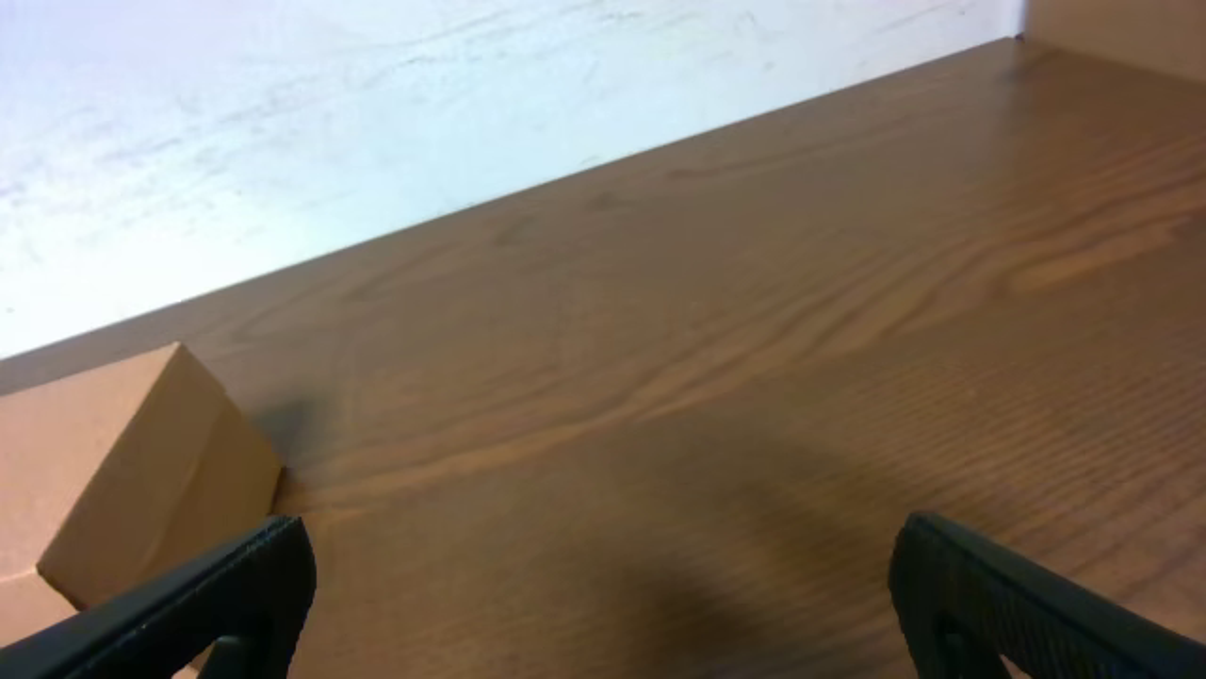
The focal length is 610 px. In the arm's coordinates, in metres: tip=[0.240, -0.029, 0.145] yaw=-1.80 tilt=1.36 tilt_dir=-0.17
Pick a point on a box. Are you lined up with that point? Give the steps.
Box: pixel (140, 468)
Where the gripper would land if lowered straight down: below the picture
Gap right in the picture: about -0.224 m
Gap up in the picture: about 0.119 m
Picture right, in the arm's axes = (cos(yaw), sin(yaw)) = (cos(-1.80), sin(-1.80)) = (-0.227, -0.974)
Picture up, in the arm's axes = (-sin(yaw), cos(yaw)) = (0.974, -0.227)
Move = gap right * picture right + gap up * picture up = -0.224 * (-0.227, -0.974) + 0.119 * (0.974, -0.227) = (0.167, 0.191) m
New position = tip + move = (0.240, -0.029) + (0.167, 0.191) = (0.407, 0.162) m
Distance to move = sqrt(0.167^2 + 0.191^2) = 0.254 m
Lined up (within 0.02 m)? 0.254 >= 0.02, so no
